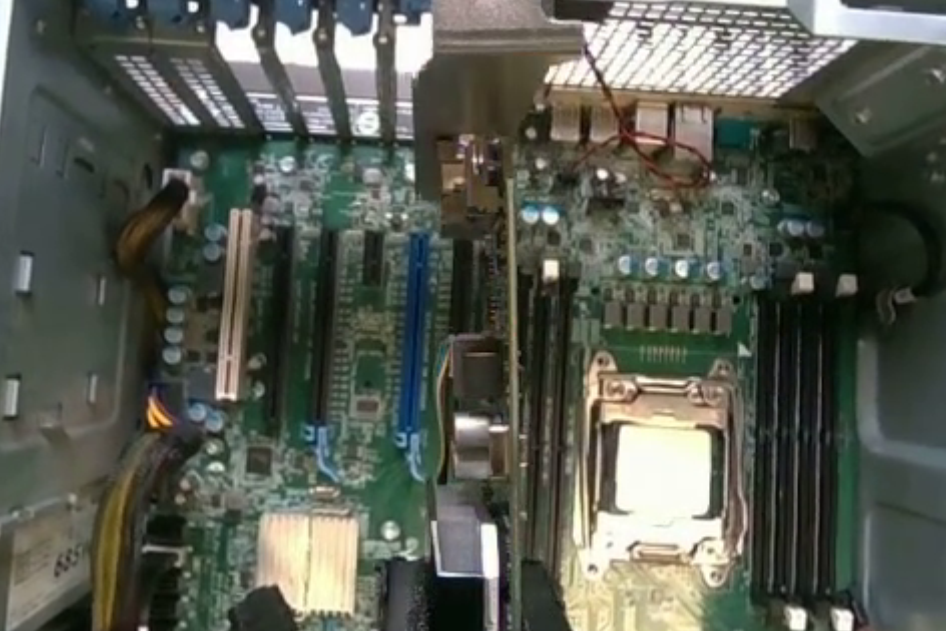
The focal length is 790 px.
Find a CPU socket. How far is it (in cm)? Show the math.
Location: (660, 479)
Opposite edges: (658, 562), (671, 380)
Span in the image = sqrt((671 - 658)^2 + (562 - 380)^2) = 182 px
Actual span ≈ 8.2 cm
Depth = focal length * actual span / span in the image = 790 * 8.2 / 182 = 35.6 cm
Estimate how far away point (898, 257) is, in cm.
33.8
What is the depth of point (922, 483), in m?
0.32
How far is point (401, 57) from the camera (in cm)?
27.5
